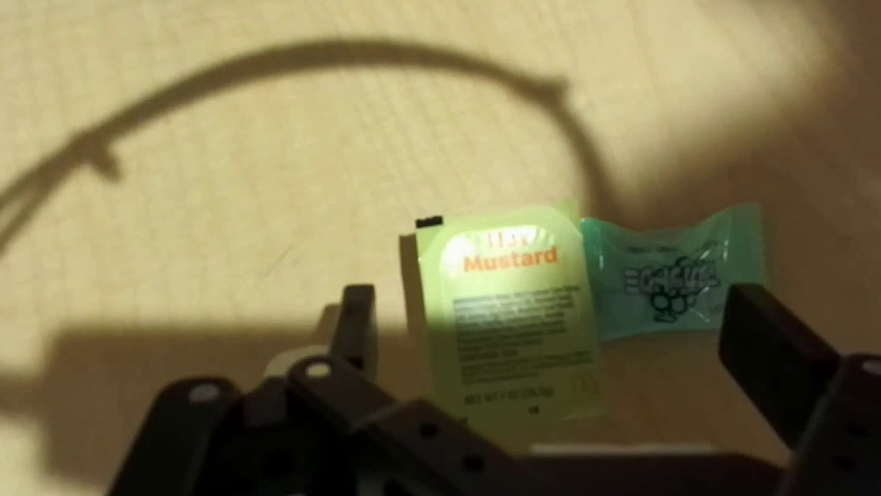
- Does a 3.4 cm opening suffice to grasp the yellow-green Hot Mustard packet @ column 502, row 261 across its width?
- No
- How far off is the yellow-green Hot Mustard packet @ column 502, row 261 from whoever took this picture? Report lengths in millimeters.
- 180 mm
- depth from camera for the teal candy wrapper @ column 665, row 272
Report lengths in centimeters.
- 19.1 cm
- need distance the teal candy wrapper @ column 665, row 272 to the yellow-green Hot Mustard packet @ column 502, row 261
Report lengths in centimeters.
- 5.1 cm
